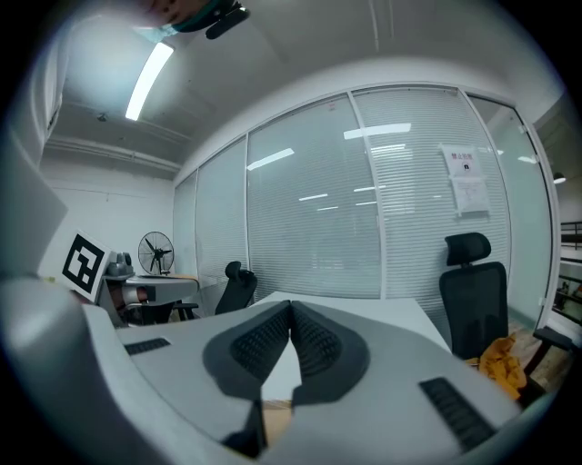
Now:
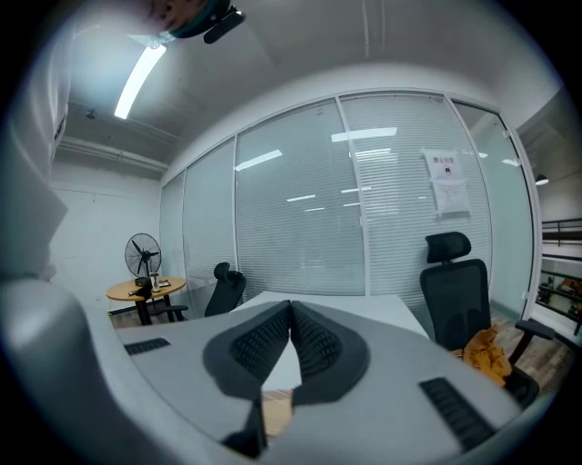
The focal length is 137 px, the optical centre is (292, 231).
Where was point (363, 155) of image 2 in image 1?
[379, 151]
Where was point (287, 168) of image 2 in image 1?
[300, 166]
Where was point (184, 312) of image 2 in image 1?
[195, 310]
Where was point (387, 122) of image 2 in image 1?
[402, 117]
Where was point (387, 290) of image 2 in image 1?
[404, 293]
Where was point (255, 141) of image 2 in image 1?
[267, 139]
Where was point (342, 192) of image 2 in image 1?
[355, 191]
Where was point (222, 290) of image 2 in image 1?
[233, 289]
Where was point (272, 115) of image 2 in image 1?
[283, 113]
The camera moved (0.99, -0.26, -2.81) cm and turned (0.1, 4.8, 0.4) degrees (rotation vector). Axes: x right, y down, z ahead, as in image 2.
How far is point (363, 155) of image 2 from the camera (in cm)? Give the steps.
Match in image 1: (379, 151)
Lens distortion: too large to triangulate
Depth by eye ≈ 84.8 cm
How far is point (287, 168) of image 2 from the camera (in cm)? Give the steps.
Match in image 1: (300, 166)
Lens distortion: small
Without the rotation = (300, 166) rotated by (-0.1, -4.8, -0.4) degrees = (288, 166)
Disparity in y = 166 − 168 = -2 px, too small to triangulate
Depth by eye ≈ 106.2 cm
